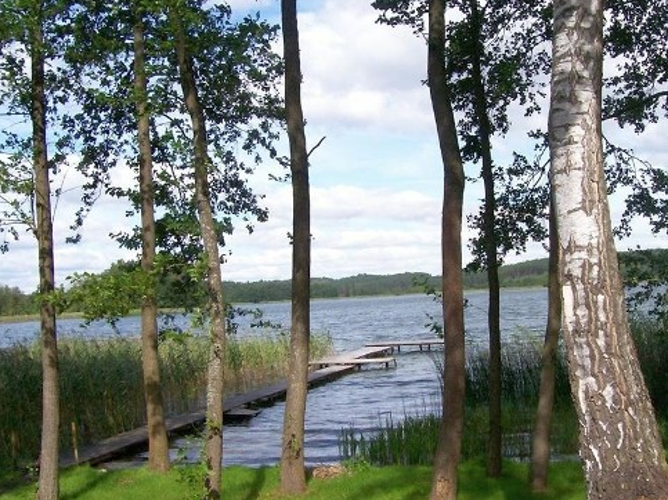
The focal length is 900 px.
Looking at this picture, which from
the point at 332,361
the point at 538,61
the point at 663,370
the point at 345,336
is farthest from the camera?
the point at 345,336

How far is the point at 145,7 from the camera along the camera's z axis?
31.0 ft

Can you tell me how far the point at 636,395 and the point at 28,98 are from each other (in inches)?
316

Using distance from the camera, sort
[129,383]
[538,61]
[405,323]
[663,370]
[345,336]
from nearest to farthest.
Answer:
[538,61] → [663,370] → [129,383] → [345,336] → [405,323]

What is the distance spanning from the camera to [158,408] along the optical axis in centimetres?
1236

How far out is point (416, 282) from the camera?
10.1 meters

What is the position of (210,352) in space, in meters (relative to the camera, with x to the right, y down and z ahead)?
(-1.29, 1.09, 9.57)

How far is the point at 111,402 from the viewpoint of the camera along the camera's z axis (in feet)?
58.4

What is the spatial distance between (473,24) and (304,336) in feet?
14.1

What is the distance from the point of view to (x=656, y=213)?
1138 cm

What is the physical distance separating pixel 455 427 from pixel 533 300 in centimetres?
6345

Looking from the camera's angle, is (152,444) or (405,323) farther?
(405,323)

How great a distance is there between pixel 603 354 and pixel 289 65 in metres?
6.88

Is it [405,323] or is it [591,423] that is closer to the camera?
[591,423]

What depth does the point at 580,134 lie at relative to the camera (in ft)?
18.0

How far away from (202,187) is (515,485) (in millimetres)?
4835

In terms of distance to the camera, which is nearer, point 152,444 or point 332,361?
point 152,444

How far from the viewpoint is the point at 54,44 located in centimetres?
1096

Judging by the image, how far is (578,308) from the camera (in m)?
5.41

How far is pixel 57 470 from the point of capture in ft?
35.6

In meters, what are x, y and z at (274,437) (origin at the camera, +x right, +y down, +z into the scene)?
(-1.18, 3.74, 17.98)

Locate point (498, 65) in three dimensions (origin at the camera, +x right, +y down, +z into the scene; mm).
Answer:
(1910, -2140, 10483)

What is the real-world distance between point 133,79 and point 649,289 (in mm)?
7071
